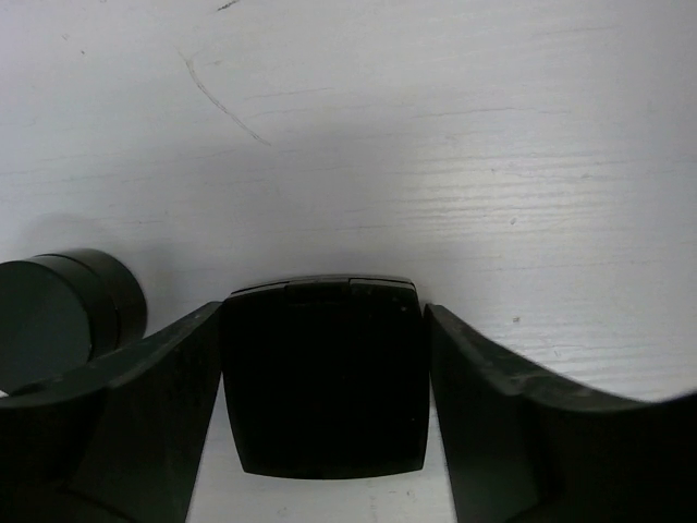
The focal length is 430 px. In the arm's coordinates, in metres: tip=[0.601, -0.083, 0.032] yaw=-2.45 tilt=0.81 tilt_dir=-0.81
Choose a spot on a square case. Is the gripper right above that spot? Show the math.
Square case: pixel (323, 376)
Spot straight below the gripper: (325, 313)
Offset right in the picture ≈ 0.002 m
Offset up in the picture ≈ -0.017 m
Picture right, in the arm's axes = (cos(yaw), sin(yaw)) = (cos(-2.45), sin(-2.45)) = (-0.770, -0.638)
Picture up, in the arm's axes = (-sin(yaw), cos(yaw)) = (0.638, -0.770)
Move = offset right × picture right + offset up × picture up = 0.002 × (-0.770, -0.638) + (-0.017) × (0.638, -0.770) = (-0.012, 0.012) m
Goal = tip + move = (0.601, -0.083) + (-0.012, 0.012) = (0.589, -0.071) m
Distance to move = √((-0.012)² + 0.012²) = 0.017 m
Lined up (within 0.02 m)? 0.017 < 0.02, so yes
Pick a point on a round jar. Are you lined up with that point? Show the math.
Round jar: pixel (65, 316)
Spot straight below the gripper: (325, 313)
Offset right in the picture ≈ -0.076 m
Offset up in the picture ≈ 0.003 m
Picture right, in the arm's axes = (cos(yaw), sin(yaw)) = (cos(-2.45), sin(-2.45)) = (-0.770, -0.638)
Picture up, in the arm's axes = (-sin(yaw), cos(yaw)) = (0.638, -0.770)
Move = offset right × picture right + offset up × picture up = -0.076 × (-0.770, -0.638) + 0.003 × (0.638, -0.770) = (0.060, 0.046) m
Goal = tip + move = (0.601, -0.083) + (0.060, 0.046) = (0.661, -0.037) m
Distance to move = √(0.060² + 0.046²) = 0.076 m
Lined up (within 0.02 m)? 0.076 ≥ 0.02, so no
